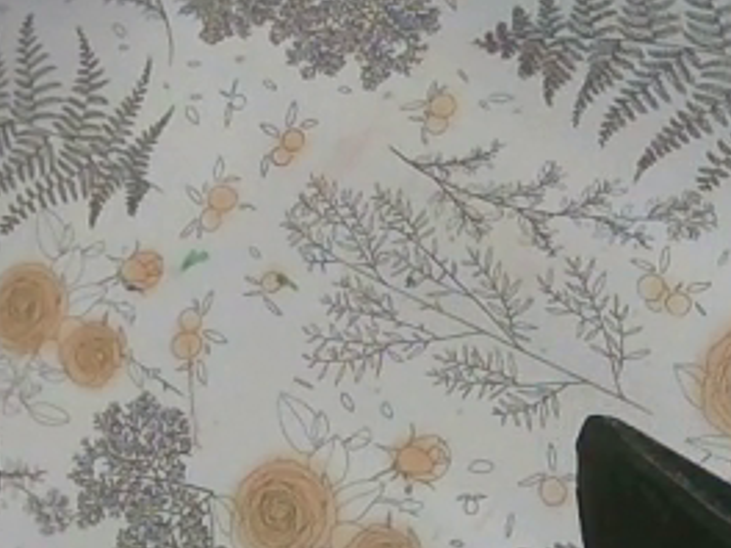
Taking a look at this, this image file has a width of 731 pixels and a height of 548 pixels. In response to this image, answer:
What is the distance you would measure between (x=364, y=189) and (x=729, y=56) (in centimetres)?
13.8

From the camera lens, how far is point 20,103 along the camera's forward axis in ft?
1.581

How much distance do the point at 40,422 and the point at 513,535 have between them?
196mm

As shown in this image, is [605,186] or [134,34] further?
[134,34]

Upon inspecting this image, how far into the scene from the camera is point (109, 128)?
1.520ft

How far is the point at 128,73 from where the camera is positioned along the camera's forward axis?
1.535 ft

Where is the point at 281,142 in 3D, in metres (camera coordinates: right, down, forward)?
(-0.034, -0.052, 0.436)

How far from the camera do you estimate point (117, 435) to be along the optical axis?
16.67 inches

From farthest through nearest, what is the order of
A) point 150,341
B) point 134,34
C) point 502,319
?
point 134,34 → point 150,341 → point 502,319

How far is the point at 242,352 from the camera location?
0.417 meters

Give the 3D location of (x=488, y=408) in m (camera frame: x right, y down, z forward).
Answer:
(0.042, 0.047, 0.383)

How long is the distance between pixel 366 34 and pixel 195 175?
3.52 inches

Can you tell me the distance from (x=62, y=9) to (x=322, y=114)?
0.473 feet

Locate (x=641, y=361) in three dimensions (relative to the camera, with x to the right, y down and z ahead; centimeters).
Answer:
(9.2, 3.0, 37.2)

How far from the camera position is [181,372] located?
1.386 ft

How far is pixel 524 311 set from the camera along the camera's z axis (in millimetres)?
389

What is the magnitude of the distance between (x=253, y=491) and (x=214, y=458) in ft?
0.068

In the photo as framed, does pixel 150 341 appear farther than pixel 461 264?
Yes

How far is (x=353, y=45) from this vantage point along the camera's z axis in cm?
43.8

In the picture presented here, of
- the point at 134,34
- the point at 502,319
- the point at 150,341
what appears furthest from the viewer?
the point at 134,34

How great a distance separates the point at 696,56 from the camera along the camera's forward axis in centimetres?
39.6

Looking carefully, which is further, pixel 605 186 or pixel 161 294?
pixel 161 294
